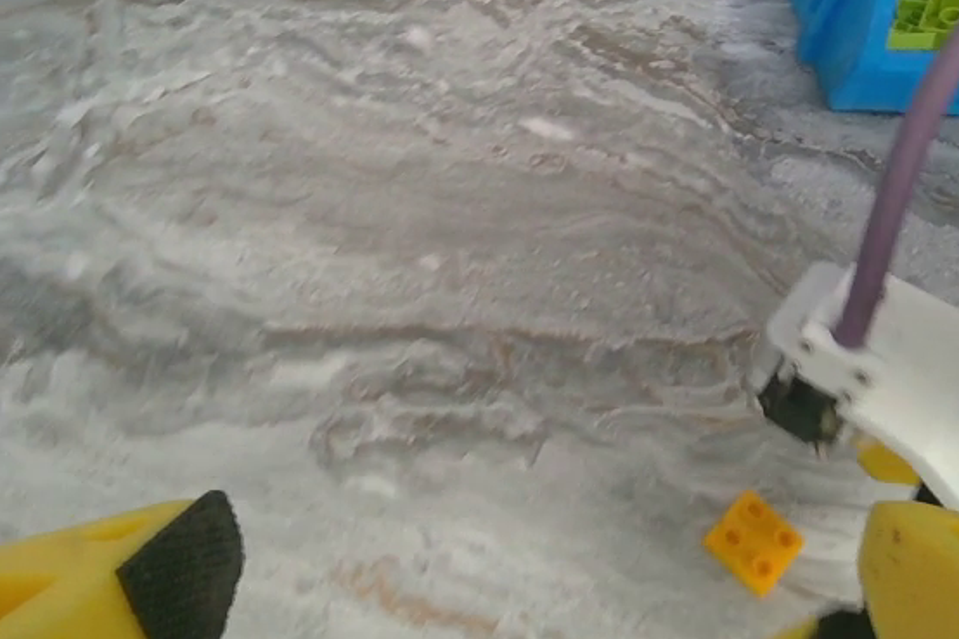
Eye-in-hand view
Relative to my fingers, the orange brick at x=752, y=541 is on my right.
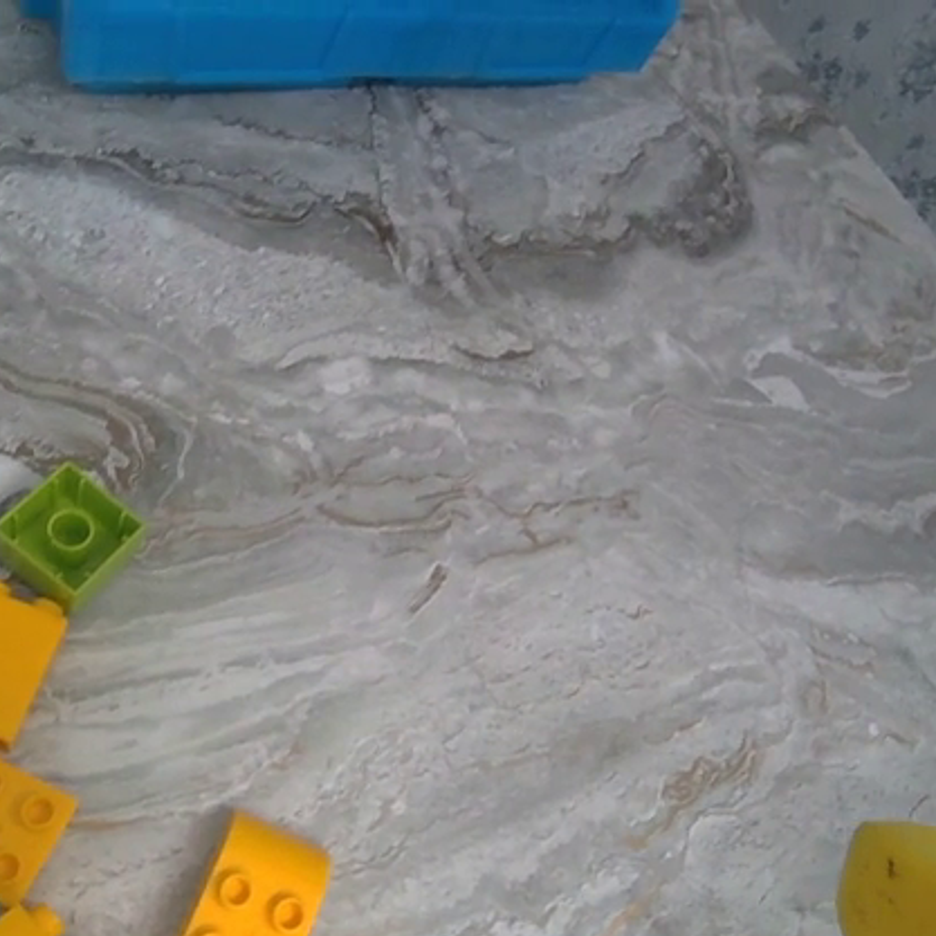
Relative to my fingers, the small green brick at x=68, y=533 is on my left.
